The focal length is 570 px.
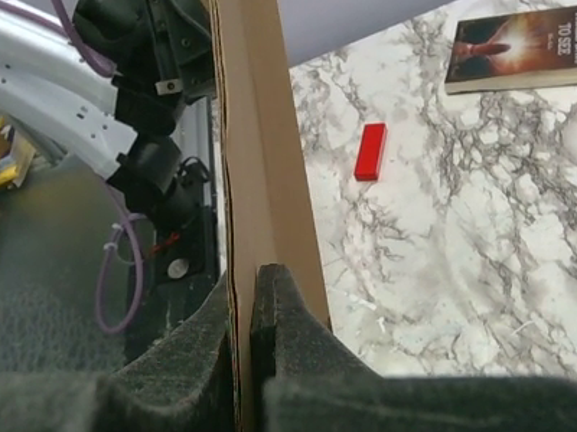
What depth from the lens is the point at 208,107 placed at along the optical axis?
93.3 cm

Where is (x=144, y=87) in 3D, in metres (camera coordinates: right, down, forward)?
(-0.134, -0.120, 0.525)

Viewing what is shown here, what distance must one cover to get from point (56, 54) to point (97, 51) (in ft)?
0.21

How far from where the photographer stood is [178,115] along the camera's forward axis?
0.56 meters

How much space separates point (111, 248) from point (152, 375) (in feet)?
2.50

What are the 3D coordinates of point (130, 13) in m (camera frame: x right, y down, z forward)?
(-0.131, -0.168, 0.465)

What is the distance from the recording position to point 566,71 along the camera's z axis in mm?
673

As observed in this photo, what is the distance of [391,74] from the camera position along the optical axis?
0.81 metres

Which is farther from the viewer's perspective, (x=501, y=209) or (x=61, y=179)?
(x=61, y=179)

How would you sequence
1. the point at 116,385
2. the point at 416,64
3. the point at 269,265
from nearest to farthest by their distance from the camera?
the point at 116,385 → the point at 269,265 → the point at 416,64

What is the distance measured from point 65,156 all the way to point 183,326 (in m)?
0.99

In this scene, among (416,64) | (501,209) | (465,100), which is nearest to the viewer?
(501,209)

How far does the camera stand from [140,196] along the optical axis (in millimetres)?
695

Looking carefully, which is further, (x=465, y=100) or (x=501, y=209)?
(x=465, y=100)

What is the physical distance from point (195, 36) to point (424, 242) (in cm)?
34.4

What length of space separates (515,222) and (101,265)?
1.769 feet

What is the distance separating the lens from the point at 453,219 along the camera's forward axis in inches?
24.60

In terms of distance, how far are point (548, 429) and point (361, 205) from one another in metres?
0.66

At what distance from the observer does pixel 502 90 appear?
711 mm

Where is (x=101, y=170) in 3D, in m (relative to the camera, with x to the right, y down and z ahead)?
(-0.219, -0.053, 0.661)

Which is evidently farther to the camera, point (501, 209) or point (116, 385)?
point (501, 209)

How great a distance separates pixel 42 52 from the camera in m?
0.53

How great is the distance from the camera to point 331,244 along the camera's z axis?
66.8 centimetres
